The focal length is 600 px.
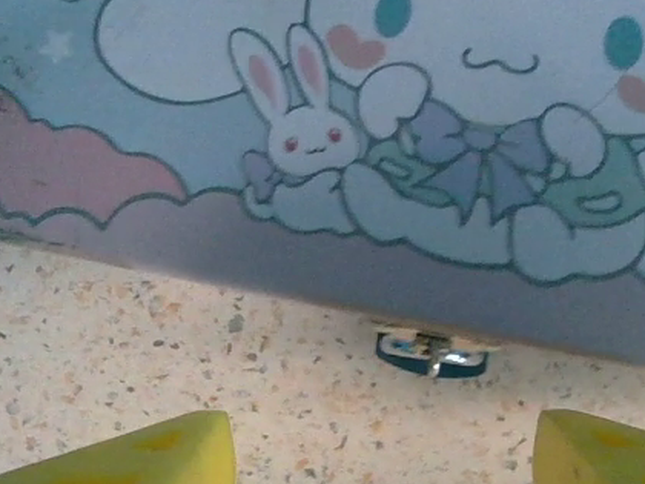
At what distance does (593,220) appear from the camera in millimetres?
81

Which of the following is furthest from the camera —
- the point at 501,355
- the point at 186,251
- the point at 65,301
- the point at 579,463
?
the point at 65,301

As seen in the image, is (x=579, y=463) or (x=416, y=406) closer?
(x=579, y=463)

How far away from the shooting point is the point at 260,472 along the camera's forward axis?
159 millimetres

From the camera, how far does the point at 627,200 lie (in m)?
0.080

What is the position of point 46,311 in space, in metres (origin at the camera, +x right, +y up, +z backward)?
(-0.078, -0.019, -0.178)

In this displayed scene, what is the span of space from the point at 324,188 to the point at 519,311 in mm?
33

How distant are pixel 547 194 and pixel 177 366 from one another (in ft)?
0.388

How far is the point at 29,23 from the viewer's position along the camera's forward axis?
10.3cm

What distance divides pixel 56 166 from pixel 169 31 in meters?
0.028

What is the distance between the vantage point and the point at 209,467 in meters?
0.086

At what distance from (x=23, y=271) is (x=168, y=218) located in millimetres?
110

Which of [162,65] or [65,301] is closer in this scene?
[162,65]

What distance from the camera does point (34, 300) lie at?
0.180 metres

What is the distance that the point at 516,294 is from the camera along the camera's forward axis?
82mm

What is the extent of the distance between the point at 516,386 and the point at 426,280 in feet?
0.264

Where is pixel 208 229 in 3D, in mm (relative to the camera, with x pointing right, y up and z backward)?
(-17, 2, -92)

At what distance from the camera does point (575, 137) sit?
3.27 inches

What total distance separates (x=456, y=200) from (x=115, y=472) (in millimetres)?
56

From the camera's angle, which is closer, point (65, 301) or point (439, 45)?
point (439, 45)

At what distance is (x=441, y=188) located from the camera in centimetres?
8.6

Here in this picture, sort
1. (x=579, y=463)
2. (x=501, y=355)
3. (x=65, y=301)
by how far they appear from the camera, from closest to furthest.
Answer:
(x=579, y=463) → (x=501, y=355) → (x=65, y=301)

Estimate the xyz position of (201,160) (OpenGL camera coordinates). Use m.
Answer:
(-0.018, 0.013, -0.093)
